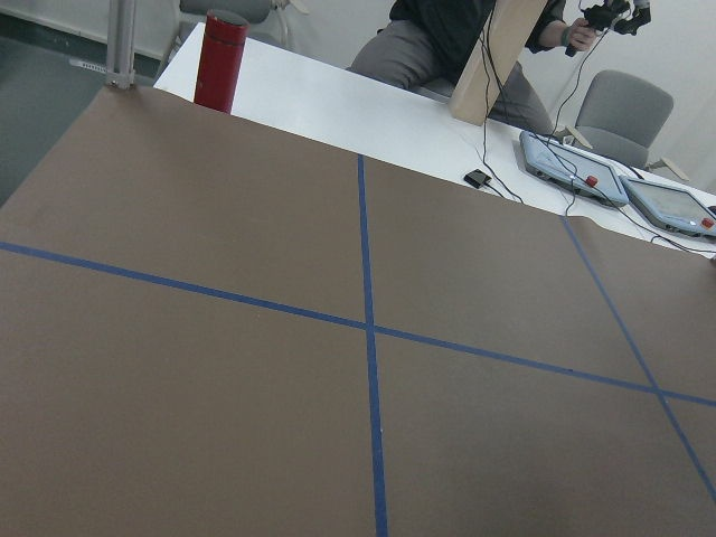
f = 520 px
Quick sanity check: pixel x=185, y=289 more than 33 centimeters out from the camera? yes
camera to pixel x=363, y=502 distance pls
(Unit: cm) about 43.1 centimeters
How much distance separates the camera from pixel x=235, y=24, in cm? about 79.1 centimeters
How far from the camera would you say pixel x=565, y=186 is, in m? about 1.333 meters
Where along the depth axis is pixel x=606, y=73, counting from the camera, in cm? about 221.0 centimeters
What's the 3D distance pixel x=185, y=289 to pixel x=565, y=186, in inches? about 43.1 inches
